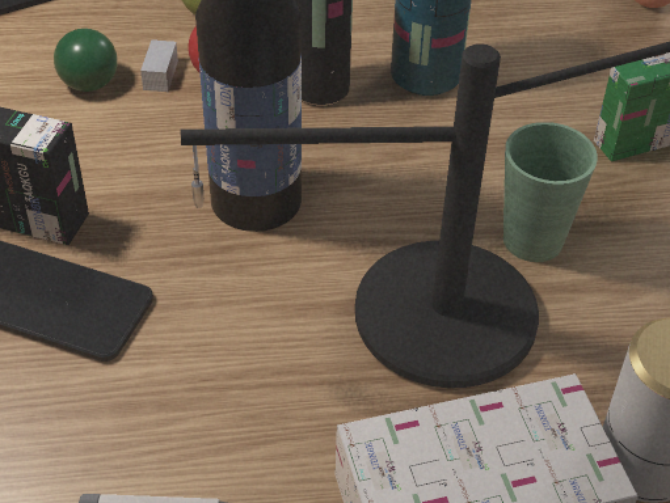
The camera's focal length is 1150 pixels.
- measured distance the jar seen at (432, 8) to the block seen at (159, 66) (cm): 25.4
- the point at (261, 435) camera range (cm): 80.4
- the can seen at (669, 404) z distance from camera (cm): 69.0
